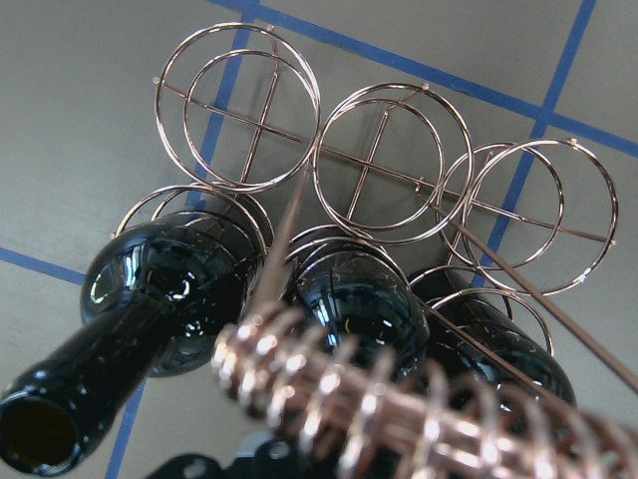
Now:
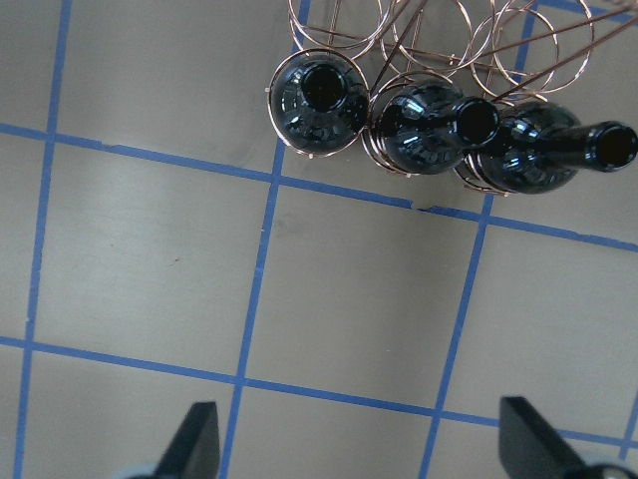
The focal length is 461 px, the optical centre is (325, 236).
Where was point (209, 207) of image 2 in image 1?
[70, 328]
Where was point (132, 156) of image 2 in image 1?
out of view
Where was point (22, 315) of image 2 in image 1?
out of view
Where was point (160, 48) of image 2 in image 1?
[22, 112]
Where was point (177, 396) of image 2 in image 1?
out of view
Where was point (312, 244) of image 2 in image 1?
[202, 393]
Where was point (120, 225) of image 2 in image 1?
out of view
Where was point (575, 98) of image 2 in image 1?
[576, 254]
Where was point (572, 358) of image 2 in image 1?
out of view
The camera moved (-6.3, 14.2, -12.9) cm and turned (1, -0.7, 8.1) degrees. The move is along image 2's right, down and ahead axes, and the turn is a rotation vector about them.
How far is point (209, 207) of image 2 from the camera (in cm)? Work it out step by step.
Match in image 1: (70, 328)
Lens distortion: small
Corrected for the turn = (70, 328) rotated by (-1, 0.7, -8.1) degrees = (92, 370)
Parallax in y = 370 − 207 = 163 px
Pixels from centre = 370 − 236 = 134 px
Depth = (focal length × move down − pixels from centre × move ahead) / parallax = (461 × 14.2 − 134 × (-12.9)) / 163 = (6546.2 − (-1728.6)) / 163 = 8274.8 / 163 = 50.8 cm
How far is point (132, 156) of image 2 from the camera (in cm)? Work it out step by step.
Match in image 1: out of view, so can't triangulate
Depth by eye ≈ 49.5 cm
